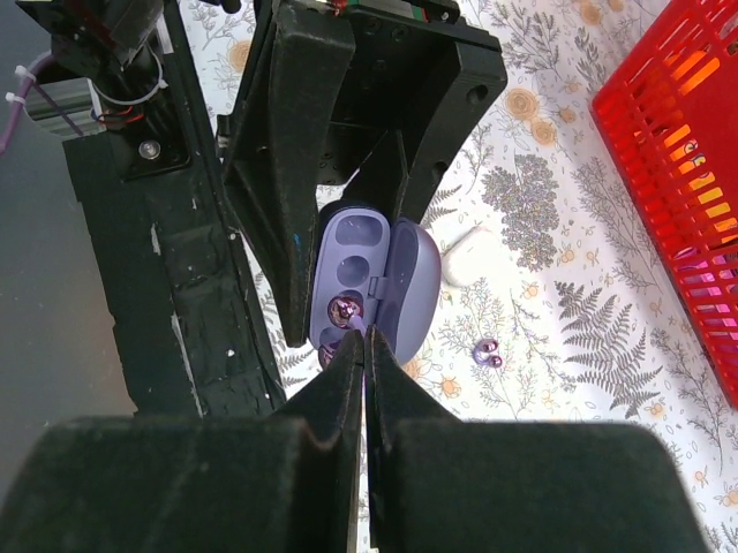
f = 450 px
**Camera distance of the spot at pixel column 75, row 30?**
0.324 m

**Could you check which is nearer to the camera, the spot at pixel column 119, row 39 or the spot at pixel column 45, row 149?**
the spot at pixel column 119, row 39

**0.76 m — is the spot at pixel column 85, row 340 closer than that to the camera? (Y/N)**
Y

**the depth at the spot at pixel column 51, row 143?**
0.434 m

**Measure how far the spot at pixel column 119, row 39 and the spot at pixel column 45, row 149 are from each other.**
0.163 m

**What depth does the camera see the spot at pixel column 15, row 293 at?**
0.406 m

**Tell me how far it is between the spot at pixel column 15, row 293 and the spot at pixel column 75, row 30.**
0.236 m

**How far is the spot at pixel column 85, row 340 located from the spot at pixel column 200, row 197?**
0.168 m

